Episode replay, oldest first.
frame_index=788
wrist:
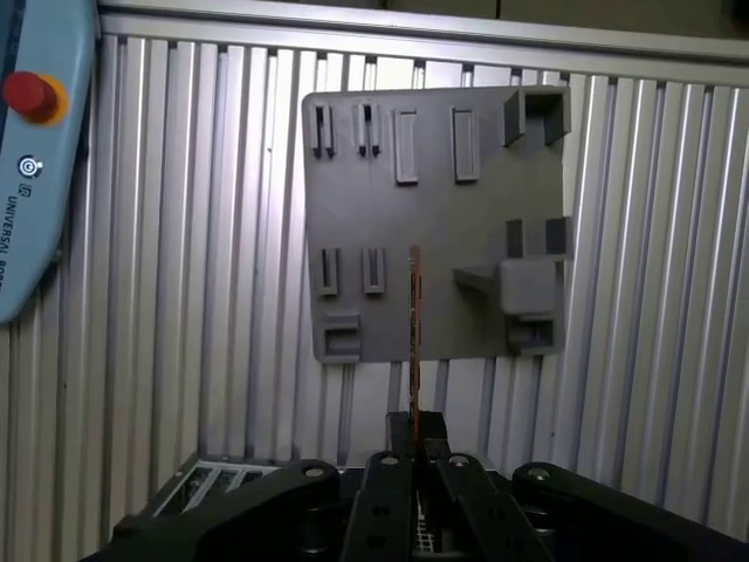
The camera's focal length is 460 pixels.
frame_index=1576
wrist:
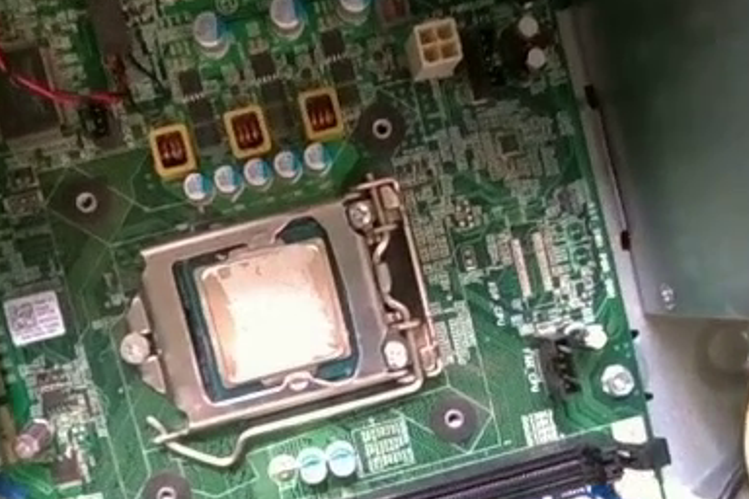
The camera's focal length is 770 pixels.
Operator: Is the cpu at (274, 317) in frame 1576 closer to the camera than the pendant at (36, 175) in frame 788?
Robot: Yes.
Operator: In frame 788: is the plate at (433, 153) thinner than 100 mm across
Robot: No.
